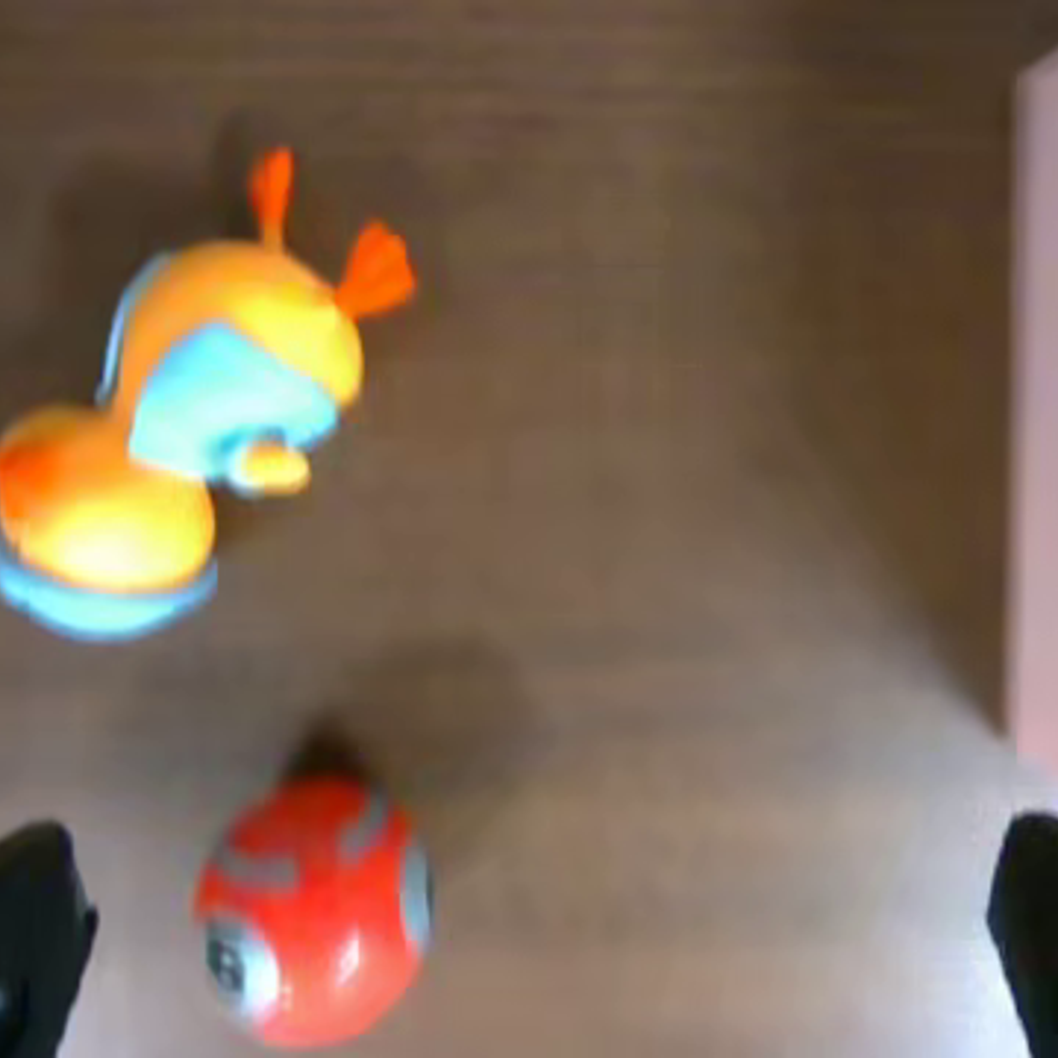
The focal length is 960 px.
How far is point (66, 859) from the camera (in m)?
0.093
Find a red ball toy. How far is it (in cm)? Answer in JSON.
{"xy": [315, 880], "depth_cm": 22.2}
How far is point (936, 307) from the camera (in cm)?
25.8
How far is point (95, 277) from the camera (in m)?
0.256
